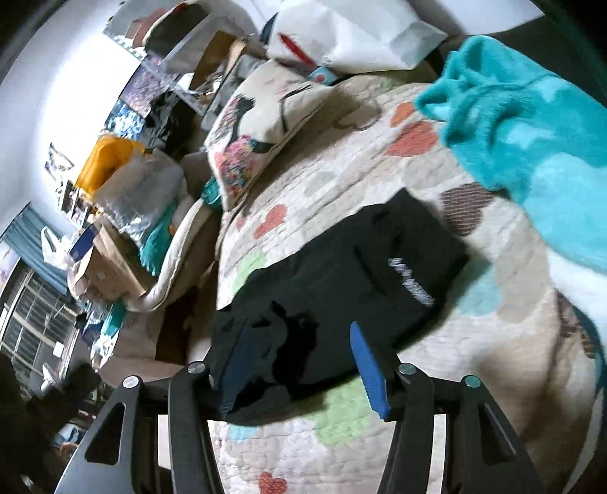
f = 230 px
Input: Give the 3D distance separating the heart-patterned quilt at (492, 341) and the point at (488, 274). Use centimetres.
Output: That's roughly 6.5 centimeters.
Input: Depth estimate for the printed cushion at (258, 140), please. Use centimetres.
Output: It's roughly 45.5 centimeters from the lens.
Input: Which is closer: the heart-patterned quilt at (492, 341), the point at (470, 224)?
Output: It looks like the heart-patterned quilt at (492, 341) is nearer.
